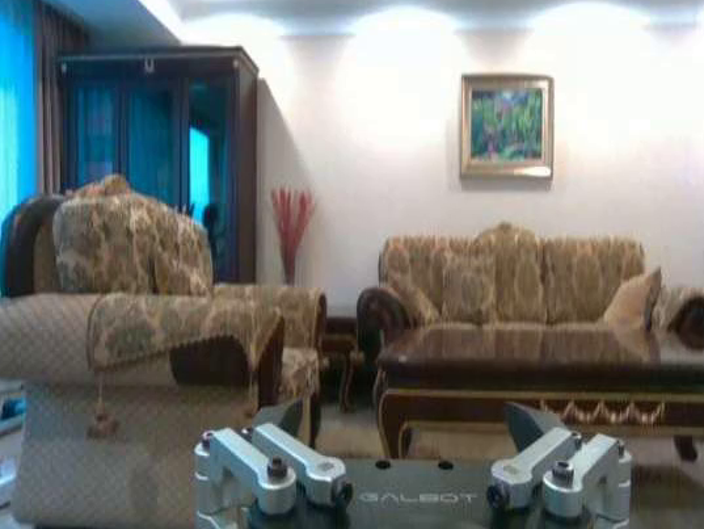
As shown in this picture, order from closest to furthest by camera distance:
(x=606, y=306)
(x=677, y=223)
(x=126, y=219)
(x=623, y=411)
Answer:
1. (x=623, y=411)
2. (x=126, y=219)
3. (x=606, y=306)
4. (x=677, y=223)

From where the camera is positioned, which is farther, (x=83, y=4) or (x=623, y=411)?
(x=83, y=4)

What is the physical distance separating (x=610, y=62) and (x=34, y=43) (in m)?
4.675

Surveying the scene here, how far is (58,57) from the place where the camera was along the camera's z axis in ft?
11.877

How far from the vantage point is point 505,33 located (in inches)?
139.18

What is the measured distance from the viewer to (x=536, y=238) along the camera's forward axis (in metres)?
3.294

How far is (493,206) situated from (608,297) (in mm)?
1039

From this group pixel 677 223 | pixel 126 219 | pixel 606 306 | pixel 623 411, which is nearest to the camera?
pixel 623 411

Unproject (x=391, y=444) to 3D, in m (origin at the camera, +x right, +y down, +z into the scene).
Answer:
(0.152, 0.510, 1.595)

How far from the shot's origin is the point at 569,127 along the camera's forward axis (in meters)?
3.453

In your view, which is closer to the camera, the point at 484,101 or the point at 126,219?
the point at 126,219

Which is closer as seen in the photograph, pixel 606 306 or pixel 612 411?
pixel 612 411

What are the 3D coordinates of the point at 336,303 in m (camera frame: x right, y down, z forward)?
(-0.127, 0.251, 3.690)

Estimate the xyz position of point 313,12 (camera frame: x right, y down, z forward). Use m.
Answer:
(-0.325, -1.660, 3.760)

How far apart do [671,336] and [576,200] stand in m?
1.544

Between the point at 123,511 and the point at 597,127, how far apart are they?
3.749 meters

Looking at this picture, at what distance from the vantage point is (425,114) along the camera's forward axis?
3.622 metres

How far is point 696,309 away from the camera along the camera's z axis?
8.043 ft

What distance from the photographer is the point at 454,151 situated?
3.584 meters

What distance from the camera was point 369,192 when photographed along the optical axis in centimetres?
367.8

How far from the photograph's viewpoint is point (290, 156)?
3.770 meters

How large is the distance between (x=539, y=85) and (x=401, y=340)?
2.428 meters

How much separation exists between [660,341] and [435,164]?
208.3 centimetres
